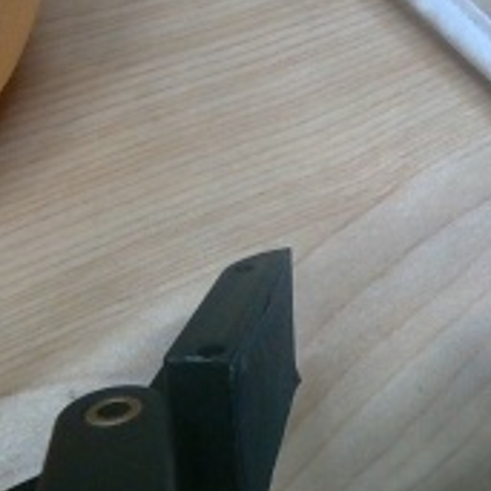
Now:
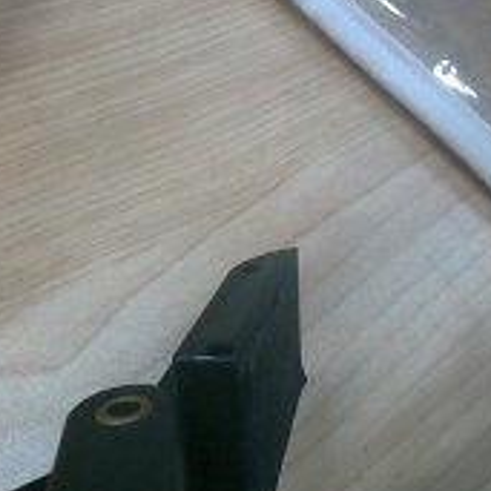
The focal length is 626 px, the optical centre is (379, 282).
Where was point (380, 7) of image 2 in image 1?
out of view
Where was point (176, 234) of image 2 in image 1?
[292, 238]
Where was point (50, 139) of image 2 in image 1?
[164, 137]
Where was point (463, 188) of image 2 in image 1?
out of view
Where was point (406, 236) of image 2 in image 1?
out of view
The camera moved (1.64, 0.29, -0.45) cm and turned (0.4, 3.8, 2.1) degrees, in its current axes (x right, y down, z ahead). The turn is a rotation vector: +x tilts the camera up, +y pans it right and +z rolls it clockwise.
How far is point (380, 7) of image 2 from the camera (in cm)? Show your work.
Match in image 1: out of view, so can't triangulate
Depth ≈ 17.4 cm
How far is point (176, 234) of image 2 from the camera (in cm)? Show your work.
Match in image 1: (292, 238)
Lens distortion: small
Without the rotation = (292, 238) rotated by (-0.4, -3.8, -2.1) degrees = (248, 246)
Shift in x = 248 - 176 = 72 px
Pixels from centre = 248 - 379 = -131 px
Depth = (focal length * move right - pixels from centre * move ahead) / shift = (626 * 1.64 - (-131) * (-0.45)) / 72 = (1026.64 - 58.95) / 72 = 967.69 / 72 = 13.4 cm
